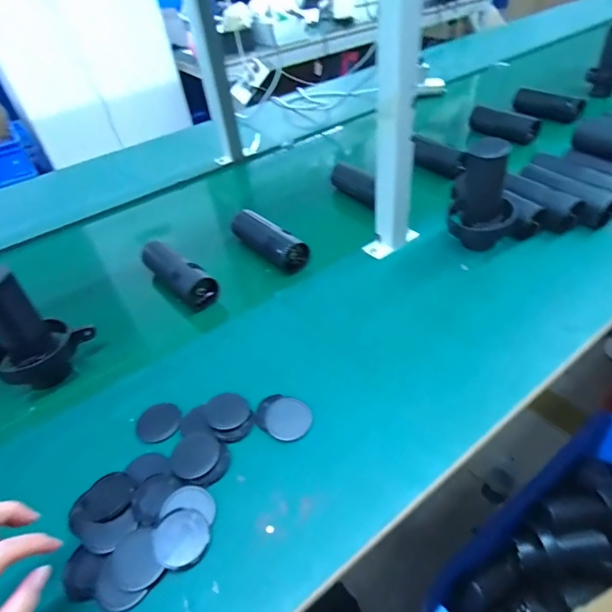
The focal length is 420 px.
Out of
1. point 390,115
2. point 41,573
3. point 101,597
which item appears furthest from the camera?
point 390,115

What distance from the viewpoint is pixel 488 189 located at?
596mm

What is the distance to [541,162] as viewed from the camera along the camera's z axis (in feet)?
2.625

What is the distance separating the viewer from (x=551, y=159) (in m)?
0.792

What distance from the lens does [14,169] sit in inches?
68.68

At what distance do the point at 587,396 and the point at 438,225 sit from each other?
37.02 inches

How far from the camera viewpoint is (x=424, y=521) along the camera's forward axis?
1.035m

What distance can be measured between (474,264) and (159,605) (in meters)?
0.596

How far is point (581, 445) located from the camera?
0.811 meters

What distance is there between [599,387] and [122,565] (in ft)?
4.523

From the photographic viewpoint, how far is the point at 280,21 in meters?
2.090

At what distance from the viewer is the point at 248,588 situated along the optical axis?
0.360 m

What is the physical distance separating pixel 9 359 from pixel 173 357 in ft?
0.654

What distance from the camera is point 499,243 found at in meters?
0.691

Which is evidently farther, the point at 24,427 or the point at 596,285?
the point at 596,285

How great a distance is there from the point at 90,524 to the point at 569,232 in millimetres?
779

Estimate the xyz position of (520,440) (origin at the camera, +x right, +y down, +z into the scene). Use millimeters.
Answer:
(627, 393, 1220)

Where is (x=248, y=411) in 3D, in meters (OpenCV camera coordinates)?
(-0.067, 0.123, 0.484)

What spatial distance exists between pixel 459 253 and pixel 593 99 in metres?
0.907

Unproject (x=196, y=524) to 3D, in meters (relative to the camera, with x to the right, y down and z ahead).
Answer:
(-0.105, 0.209, 0.398)

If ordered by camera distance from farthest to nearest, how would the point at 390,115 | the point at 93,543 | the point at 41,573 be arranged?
1. the point at 390,115
2. the point at 93,543
3. the point at 41,573

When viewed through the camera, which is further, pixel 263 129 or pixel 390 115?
pixel 263 129
